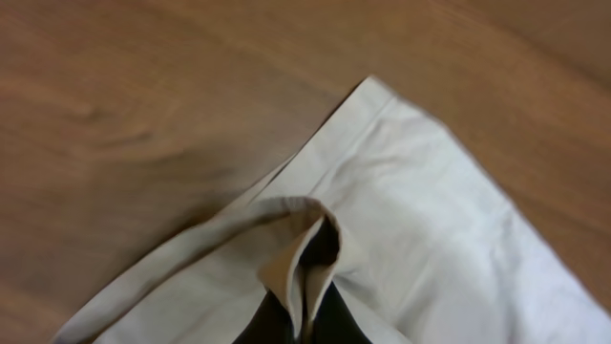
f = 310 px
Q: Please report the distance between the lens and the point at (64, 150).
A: ~20.3 centimetres.
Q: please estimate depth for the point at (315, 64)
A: ~25.9 centimetres.
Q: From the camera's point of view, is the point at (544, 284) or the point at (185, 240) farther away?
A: The point at (544, 284).
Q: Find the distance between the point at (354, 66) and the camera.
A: ~26.9 centimetres.
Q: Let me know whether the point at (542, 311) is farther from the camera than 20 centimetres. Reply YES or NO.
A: YES.
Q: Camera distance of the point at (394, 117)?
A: ~27.2 centimetres.
